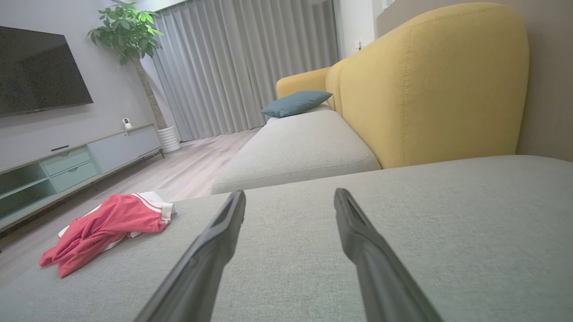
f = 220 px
(1) From the camera's point of view, which is nearer: pixel 193,192 or pixel 99,32?
Solution: pixel 193,192
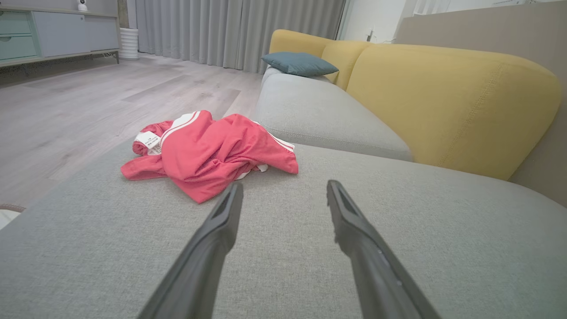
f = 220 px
(2) From the camera's point of view, which is nearer: pixel 228,10 or pixel 106,193?
Solution: pixel 106,193
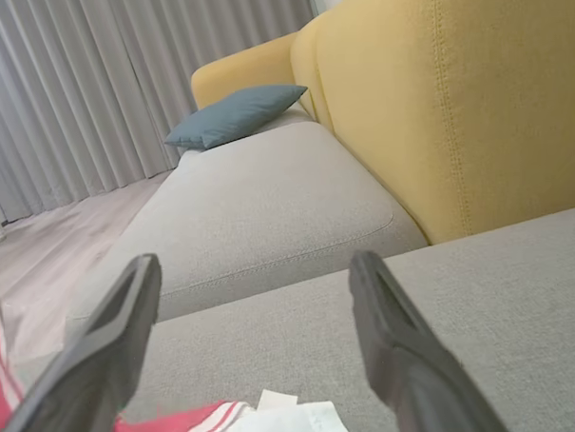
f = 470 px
(3) From the camera's point of view, which is nearer: pixel 478,291 or pixel 339,33?
Solution: pixel 478,291
